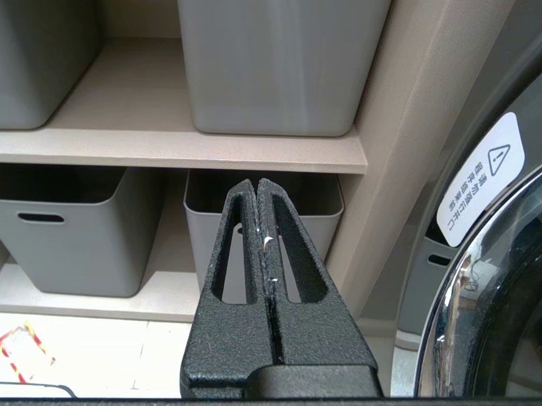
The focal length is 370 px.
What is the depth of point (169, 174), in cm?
96.7
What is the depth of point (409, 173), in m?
0.411
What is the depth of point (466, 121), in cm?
27.1
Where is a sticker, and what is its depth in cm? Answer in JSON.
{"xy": [491, 168], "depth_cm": 22.9}
